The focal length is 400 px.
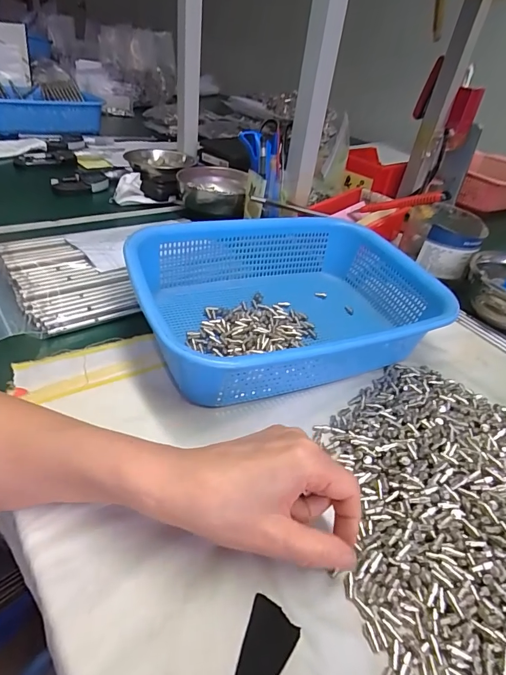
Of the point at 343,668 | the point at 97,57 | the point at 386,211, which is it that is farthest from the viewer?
the point at 97,57

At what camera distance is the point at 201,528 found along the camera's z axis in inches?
7.97

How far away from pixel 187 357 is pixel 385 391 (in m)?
0.193

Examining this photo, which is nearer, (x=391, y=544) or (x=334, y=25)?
(x=391, y=544)

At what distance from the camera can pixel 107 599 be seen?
0.213 meters

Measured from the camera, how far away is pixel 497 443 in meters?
0.311

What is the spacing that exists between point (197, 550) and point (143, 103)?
1512 mm

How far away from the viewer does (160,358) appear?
0.365 m

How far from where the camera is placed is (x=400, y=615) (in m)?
0.222

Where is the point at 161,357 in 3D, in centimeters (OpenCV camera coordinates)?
(-8.4, 1.8, 36.8)

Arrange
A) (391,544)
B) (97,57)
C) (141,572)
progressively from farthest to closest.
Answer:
(97,57), (391,544), (141,572)

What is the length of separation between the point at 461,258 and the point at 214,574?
454mm

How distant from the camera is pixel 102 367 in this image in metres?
0.347

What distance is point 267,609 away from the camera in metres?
0.218

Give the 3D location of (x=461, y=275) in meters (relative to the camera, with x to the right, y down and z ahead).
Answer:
(0.266, -0.079, 0.514)

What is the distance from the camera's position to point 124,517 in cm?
24.7

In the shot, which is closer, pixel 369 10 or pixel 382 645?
pixel 382 645

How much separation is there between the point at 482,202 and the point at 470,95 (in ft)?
0.718

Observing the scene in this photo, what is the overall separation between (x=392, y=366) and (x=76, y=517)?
0.972 ft

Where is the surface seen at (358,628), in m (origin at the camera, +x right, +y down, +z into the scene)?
(0.057, 0.157, 0.218)

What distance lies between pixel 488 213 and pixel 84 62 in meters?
1.292

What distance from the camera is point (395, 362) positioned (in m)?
0.397

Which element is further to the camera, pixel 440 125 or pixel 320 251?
pixel 440 125
